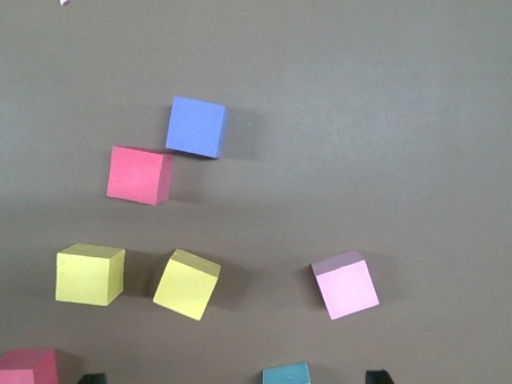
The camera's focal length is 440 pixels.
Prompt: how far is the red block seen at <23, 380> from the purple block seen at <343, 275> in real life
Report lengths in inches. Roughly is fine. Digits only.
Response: 16

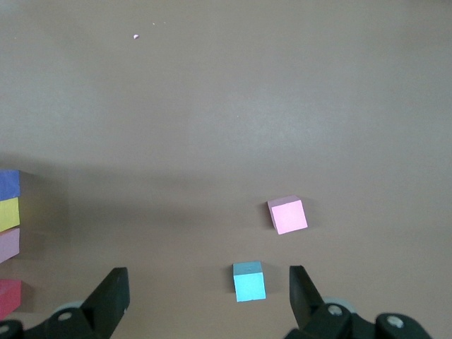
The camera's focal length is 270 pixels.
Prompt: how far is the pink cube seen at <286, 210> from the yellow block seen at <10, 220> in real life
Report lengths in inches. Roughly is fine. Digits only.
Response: 23

